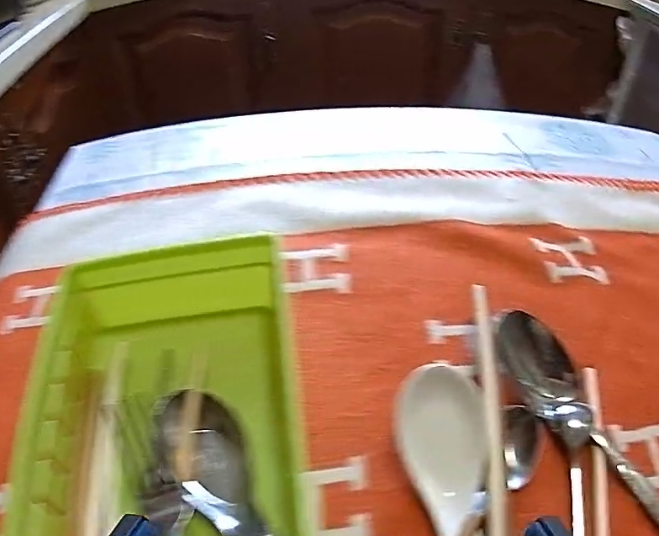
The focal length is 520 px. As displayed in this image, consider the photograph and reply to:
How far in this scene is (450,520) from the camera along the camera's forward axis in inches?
7.43

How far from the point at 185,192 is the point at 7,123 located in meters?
0.358

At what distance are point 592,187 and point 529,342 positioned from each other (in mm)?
226

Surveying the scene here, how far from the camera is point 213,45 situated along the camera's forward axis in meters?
0.908

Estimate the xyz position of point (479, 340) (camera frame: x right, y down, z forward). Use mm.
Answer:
(75, 34, 250)

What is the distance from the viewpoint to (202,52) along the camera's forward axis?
3.002ft

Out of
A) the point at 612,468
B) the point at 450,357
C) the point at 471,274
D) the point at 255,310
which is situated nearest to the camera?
the point at 612,468

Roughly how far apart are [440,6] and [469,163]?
66.5cm

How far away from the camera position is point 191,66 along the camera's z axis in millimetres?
928

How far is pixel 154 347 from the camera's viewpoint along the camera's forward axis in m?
0.266

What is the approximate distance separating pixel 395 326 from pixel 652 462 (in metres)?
0.156

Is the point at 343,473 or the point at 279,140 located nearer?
the point at 343,473

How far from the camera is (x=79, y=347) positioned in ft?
0.809

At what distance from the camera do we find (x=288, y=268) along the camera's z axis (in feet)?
1.030

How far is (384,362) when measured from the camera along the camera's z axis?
259 mm

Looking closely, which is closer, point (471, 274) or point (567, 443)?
point (567, 443)

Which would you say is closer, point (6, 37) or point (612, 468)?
point (612, 468)

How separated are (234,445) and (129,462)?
5.2 cm

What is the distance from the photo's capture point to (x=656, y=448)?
0.216m

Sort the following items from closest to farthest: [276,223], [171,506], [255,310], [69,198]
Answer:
[171,506], [255,310], [276,223], [69,198]

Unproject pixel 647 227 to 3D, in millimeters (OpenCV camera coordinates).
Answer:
(255, -46, 363)

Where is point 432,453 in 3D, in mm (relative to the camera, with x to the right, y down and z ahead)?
(44, 77, 205)

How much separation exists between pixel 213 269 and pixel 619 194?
34.2 cm
